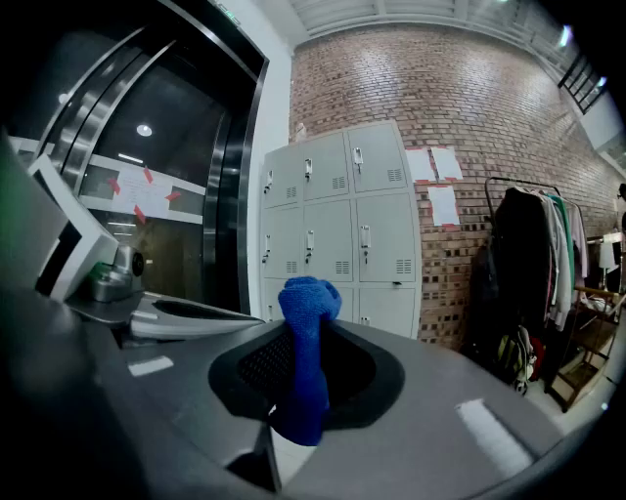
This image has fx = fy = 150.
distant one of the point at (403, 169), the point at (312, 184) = point at (312, 184)
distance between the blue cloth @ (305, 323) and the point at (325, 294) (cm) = 2.4
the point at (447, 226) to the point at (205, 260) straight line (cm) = 166.0
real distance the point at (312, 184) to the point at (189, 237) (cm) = 79.6
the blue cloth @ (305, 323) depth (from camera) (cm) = 8.6
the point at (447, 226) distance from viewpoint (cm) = 85.0
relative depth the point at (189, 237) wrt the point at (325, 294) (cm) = 62.2
